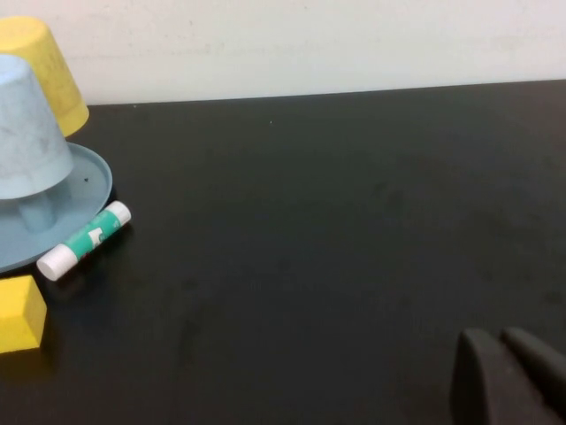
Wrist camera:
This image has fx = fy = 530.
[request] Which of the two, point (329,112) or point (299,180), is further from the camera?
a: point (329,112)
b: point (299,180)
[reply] a: point (329,112)
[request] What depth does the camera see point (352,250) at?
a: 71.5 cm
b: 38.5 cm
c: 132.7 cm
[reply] b: 38.5 cm
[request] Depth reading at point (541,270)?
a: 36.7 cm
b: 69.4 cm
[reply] a: 36.7 cm
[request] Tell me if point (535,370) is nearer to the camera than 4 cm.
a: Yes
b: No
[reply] b: No
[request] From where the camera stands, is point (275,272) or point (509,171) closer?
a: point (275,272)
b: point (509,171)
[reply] a: point (275,272)
